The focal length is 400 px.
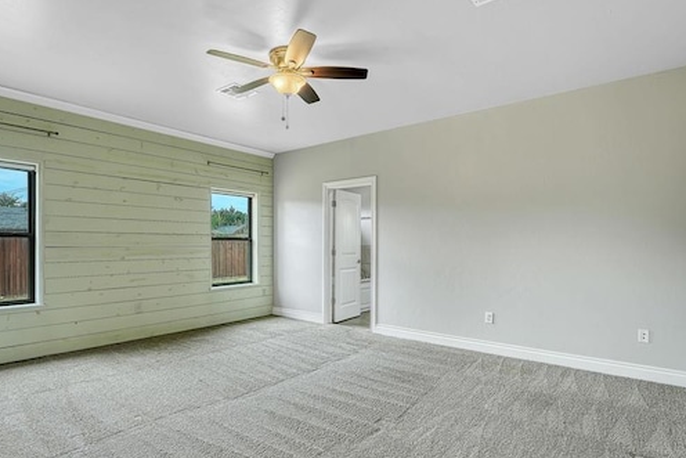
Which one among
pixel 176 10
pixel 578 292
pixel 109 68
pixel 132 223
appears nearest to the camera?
pixel 176 10

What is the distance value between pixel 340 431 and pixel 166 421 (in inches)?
47.6

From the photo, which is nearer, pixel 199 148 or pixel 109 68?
pixel 109 68

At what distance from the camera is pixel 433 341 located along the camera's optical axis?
4811 millimetres

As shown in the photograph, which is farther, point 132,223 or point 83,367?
point 132,223

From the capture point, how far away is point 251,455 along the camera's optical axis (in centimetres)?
223

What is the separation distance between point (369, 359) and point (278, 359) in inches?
38.3

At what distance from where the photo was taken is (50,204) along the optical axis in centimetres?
401

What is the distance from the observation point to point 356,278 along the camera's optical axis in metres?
6.52

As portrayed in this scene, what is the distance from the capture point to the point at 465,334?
15.1 feet

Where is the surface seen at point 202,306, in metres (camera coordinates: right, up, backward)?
(-1.98, -1.10, -5.45)

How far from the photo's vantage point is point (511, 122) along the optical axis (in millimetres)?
4404

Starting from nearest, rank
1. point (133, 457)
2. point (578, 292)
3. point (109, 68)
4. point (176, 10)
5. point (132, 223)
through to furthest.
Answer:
point (133, 457)
point (176, 10)
point (109, 68)
point (578, 292)
point (132, 223)

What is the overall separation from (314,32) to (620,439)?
334cm

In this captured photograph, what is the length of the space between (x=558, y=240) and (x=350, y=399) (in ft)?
8.57

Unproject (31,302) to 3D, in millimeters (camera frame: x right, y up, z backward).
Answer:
(-3235, -763, -3920)

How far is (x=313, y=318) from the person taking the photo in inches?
237

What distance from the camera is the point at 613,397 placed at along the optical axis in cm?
321

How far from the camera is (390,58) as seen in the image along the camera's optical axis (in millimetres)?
3307

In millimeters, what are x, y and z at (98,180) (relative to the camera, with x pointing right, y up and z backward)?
(-2786, 544, -4423)

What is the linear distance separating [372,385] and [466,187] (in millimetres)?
2504

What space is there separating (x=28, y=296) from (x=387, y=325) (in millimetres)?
4100

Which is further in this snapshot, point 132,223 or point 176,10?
point 132,223
